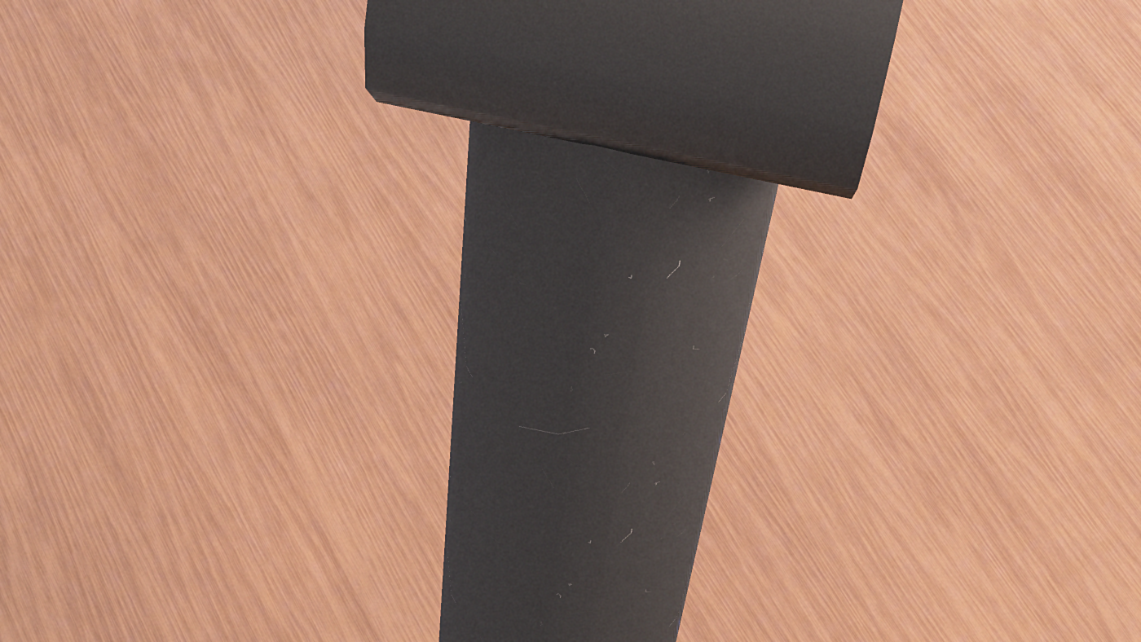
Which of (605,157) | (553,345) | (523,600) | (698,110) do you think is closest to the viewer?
(698,110)

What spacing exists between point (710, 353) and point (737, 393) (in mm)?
687

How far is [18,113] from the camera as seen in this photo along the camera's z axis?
151.8 centimetres

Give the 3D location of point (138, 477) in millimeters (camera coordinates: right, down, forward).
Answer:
(-206, 75, 1365)

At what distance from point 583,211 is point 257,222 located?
2.687 ft

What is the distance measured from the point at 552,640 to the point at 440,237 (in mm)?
627

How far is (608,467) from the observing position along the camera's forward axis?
0.785m

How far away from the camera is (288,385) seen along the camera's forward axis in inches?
55.58

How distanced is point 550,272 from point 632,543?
5.65 inches

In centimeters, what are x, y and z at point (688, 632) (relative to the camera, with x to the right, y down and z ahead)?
(5.5, 14.6, 133.6)

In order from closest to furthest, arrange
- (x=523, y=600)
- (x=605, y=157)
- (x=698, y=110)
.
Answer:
(x=698, y=110)
(x=605, y=157)
(x=523, y=600)

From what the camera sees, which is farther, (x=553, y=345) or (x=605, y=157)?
(x=553, y=345)

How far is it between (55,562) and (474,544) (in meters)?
0.514

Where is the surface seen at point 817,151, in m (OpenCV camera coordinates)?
(0.054, -0.037, 0.623)

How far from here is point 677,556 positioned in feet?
2.826

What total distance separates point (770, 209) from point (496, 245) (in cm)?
7.1

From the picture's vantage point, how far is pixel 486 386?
781 millimetres

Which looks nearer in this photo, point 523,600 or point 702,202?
point 702,202

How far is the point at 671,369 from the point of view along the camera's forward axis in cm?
74.7

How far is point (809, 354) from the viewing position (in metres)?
1.460

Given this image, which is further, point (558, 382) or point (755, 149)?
point (558, 382)

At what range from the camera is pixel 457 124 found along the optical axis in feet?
5.070

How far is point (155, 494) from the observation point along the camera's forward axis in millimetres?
1359
